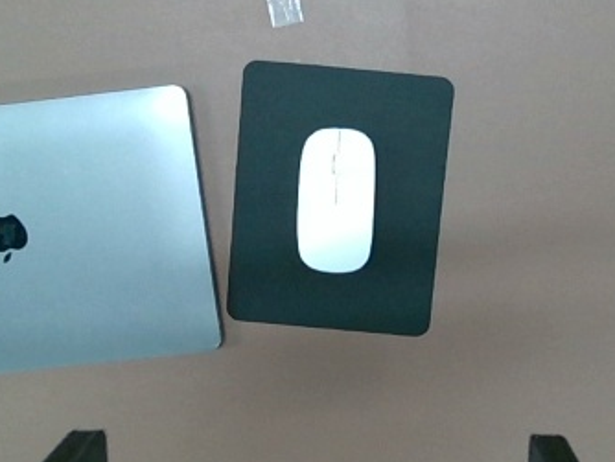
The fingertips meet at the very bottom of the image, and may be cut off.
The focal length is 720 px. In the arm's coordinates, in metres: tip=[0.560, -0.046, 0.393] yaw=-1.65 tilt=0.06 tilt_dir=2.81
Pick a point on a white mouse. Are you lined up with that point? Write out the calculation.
White mouse: at (336, 173)
Where the gripper would land: (359, 188)
Error right in the image: about -0.017 m
Error up in the image: about 0.012 m
Image right, in the arm's axes = (cos(yaw), sin(yaw)) = (cos(-1.65), sin(-1.65)) = (-0.079, -0.997)
Image up, in the arm's axes = (-sin(yaw), cos(yaw)) = (0.997, -0.079)
Move = error right * image right + error up * image up = -0.017 * (-0.079, -0.997) + 0.012 * (0.997, -0.079) = (0.013, 0.016) m
Target = tip + move = (0.560, -0.046) + (0.013, 0.016) = (0.573, -0.030) m
Length of the move = sqrt(0.013^2 + 0.016^2) = 0.021 m
Lined up (within 0.02 m)? 0.021 >= 0.02, so no
